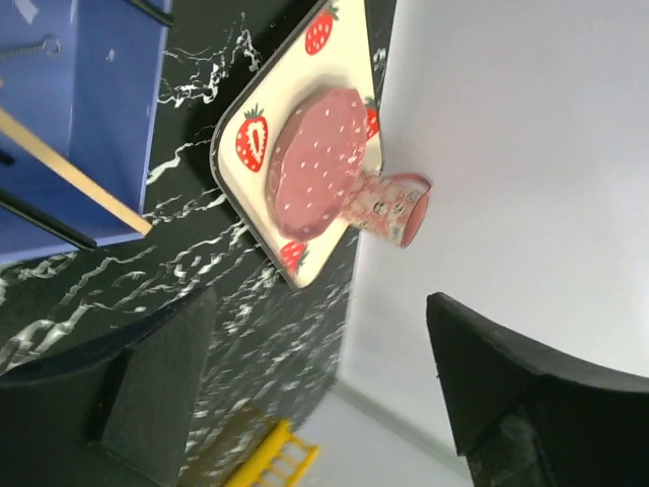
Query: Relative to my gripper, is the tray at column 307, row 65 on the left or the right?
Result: left
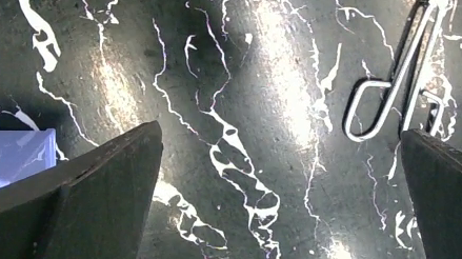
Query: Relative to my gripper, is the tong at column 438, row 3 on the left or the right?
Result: right
